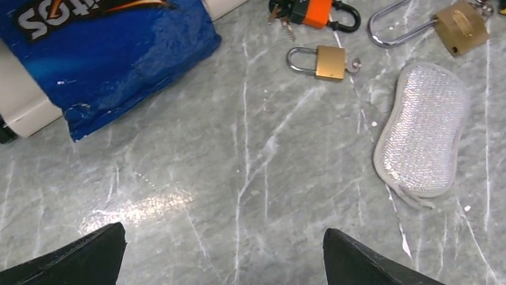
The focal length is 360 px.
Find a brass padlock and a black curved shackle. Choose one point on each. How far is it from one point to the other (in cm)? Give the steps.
Brass padlock: at (332, 64), depth: about 38.8 cm
Black curved shackle: at (335, 25), depth: about 40.0 cm
Difference across the image: about 4.9 cm
Depth difference = 40.0 - 38.8 = 1.2 cm
Distance = sqrt(difference across the image^2 + depth difference^2) = sqrt(4.9^2 + 1.2^2) = 5.0 cm
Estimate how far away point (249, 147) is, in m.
0.38
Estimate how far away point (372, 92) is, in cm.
40.2
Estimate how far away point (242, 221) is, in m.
0.37
